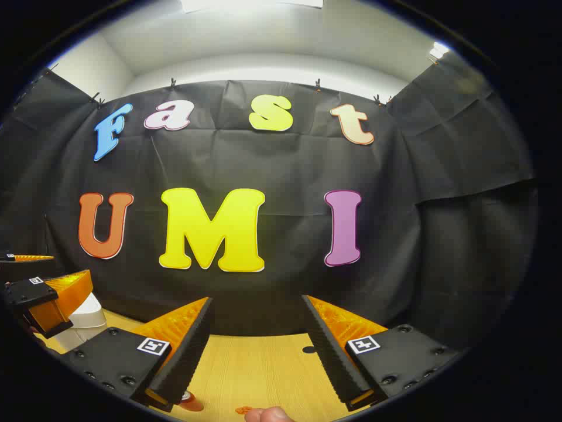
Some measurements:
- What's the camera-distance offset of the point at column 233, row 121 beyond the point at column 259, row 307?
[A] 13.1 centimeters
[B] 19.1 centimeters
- A
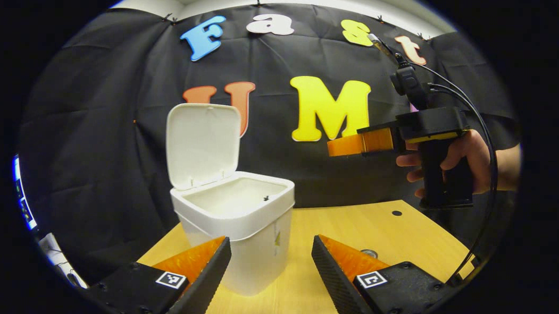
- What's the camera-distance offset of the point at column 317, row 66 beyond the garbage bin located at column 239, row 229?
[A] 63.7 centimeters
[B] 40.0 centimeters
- B
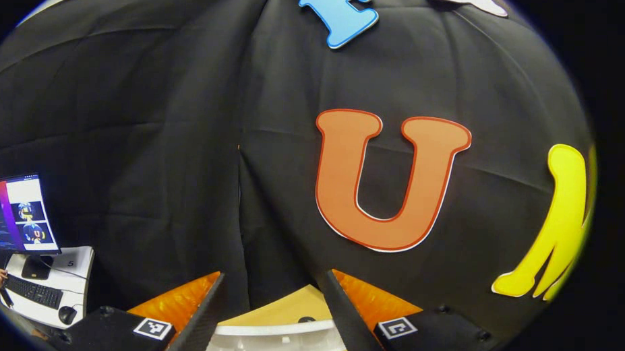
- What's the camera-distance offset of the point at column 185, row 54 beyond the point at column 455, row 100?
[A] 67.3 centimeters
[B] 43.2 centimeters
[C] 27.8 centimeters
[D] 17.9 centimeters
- D
